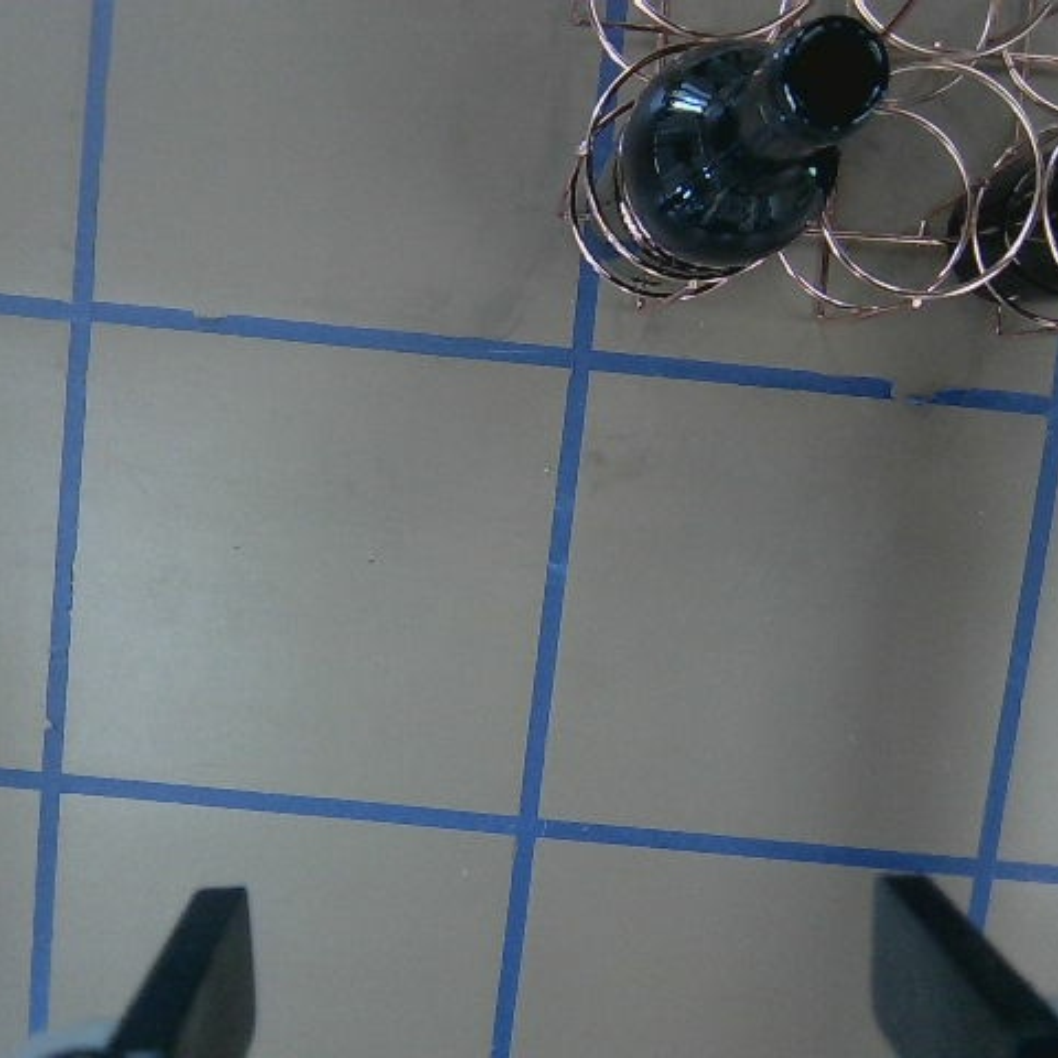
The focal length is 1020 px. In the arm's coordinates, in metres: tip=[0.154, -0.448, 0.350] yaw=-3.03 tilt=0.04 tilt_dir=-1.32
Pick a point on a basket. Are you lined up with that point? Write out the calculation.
Basket: pixel (893, 212)
Where the gripper would land: (509, 608)
Gap right in the image ≈ 0.187 m
Gap up in the image ≈ 0.191 m
Image right, in the arm's axes = (cos(yaw), sin(yaw)) = (cos(-3.03), sin(-3.03)) = (-0.994, -0.111)
Image up, in the arm's axes = (-sin(yaw), cos(yaw)) = (0.111, -0.994)
Move = gap right × image right + gap up × image up = 0.187 × (-0.994, -0.111) + 0.191 × (0.111, -0.994) = (-0.165, -0.211) m
New position = tip + move = (0.154, -0.448) + (-0.165, -0.211) = (-0.011, -0.659) m
Length of the move = √((-0.165)² + (-0.211)²) = 0.268 m
Lined up (within 0.02 m)? 0.268 ≥ 0.02, so no
